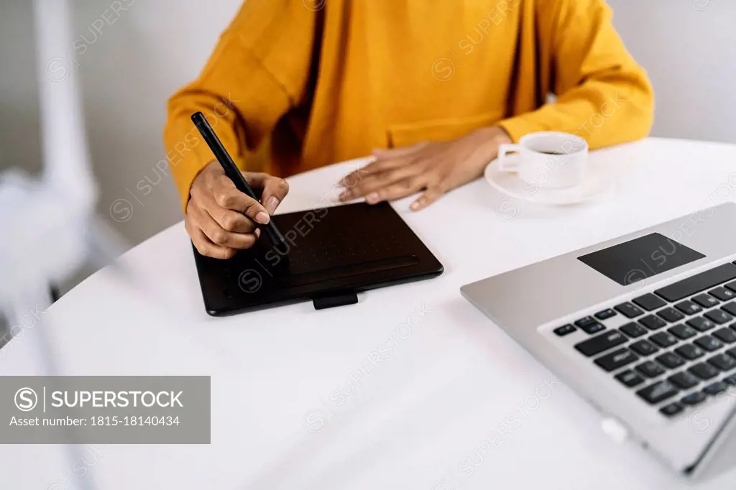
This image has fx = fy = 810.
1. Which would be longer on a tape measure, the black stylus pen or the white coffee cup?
The black stylus pen
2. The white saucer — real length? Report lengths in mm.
Around 131 millimetres
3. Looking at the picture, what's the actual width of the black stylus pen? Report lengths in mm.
Around 13 millimetres
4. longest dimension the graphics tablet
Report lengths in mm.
Around 209 millimetres
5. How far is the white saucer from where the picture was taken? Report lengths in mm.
Around 868 millimetres
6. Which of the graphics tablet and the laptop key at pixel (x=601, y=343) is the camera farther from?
The graphics tablet
